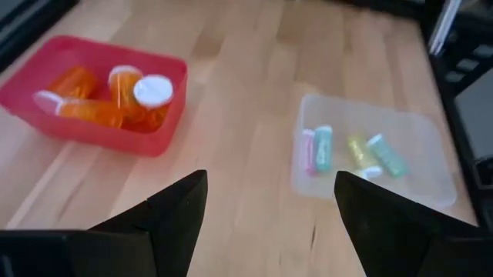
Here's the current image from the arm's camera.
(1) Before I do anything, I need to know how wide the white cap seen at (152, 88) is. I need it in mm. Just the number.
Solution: 46
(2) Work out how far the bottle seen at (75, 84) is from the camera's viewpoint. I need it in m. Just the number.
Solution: 0.331
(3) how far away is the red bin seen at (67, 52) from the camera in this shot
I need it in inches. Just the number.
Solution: 13.5
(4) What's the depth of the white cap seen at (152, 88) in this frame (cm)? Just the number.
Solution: 30.2
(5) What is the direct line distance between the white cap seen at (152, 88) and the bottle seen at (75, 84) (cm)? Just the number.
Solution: 12.0
